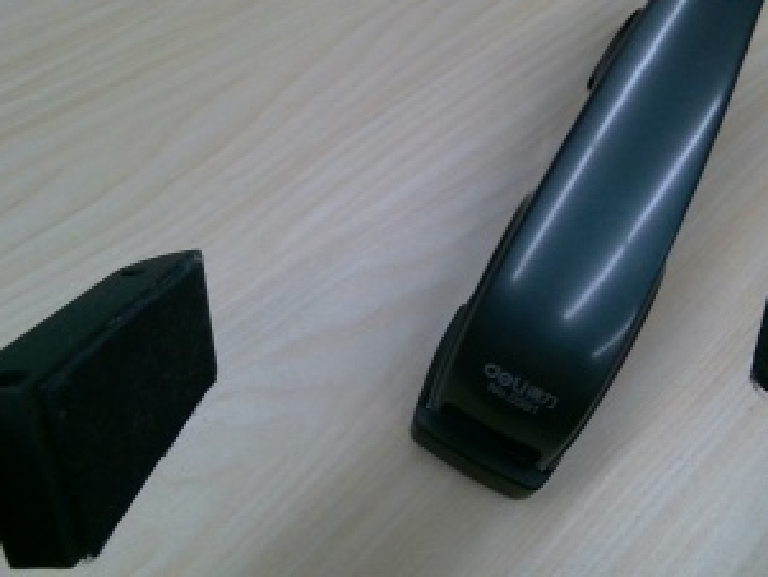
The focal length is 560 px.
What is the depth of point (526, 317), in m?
0.140
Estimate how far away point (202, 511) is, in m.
0.169
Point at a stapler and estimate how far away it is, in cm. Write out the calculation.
Position in the image: (542, 330)
Edge pixels: (546, 176), (670, 247)
Size in the image = √((670 - 546)² + (247 - 176)²) = 143 px
True size ≈ 3.7 cm
Distance = focal length × true size / size in the image = 560 × 3.7 / 143 = 14.5 cm
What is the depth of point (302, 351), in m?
0.194
